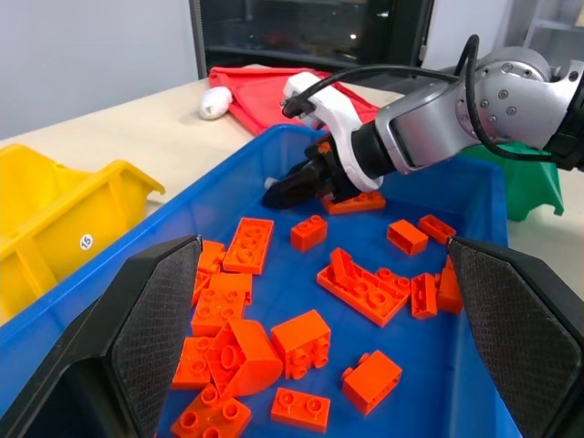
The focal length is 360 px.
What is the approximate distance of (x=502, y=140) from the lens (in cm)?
25.8

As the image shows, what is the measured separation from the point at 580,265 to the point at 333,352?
0.243 meters

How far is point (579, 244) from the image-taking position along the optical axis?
335 mm

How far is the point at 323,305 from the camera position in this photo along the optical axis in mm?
260

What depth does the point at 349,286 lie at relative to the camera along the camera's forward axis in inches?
10.18

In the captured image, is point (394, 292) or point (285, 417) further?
point (394, 292)

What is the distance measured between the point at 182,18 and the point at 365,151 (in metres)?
0.816

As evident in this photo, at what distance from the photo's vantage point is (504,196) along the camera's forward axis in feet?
0.938

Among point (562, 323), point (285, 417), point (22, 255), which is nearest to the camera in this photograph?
point (562, 323)

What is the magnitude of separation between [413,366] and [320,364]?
5.8 centimetres

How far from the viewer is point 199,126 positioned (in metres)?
0.553

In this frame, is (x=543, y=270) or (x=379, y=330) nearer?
(x=543, y=270)

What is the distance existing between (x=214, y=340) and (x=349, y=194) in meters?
0.176

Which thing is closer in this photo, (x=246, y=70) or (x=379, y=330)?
(x=379, y=330)

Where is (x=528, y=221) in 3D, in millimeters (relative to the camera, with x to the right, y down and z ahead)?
(240, 1, 361)

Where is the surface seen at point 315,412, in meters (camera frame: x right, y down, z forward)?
(0.013, 0.100, 0.186)

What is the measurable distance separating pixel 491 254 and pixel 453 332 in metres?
0.183

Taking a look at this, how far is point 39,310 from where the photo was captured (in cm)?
18.4

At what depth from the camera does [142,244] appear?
23.1cm

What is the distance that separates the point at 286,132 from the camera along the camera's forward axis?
0.378m

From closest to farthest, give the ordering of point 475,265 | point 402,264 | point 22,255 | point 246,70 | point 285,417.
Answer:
point 475,265
point 285,417
point 22,255
point 402,264
point 246,70

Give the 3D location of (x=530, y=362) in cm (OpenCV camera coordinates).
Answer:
(4.5, 2.7, 6.6)

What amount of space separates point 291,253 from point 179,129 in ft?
1.095
